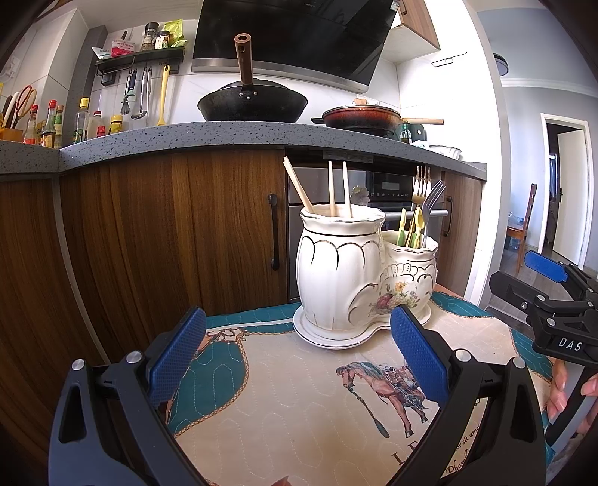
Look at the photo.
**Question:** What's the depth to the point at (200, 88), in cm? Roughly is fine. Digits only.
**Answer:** 75

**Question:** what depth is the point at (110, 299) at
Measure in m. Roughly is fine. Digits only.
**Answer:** 0.34

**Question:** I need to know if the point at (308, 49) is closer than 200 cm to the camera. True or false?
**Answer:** True.

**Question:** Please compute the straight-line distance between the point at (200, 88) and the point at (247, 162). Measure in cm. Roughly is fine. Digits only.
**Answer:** 70

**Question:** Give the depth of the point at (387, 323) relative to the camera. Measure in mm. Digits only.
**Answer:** 251

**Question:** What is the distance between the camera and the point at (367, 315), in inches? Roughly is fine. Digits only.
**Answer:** 9

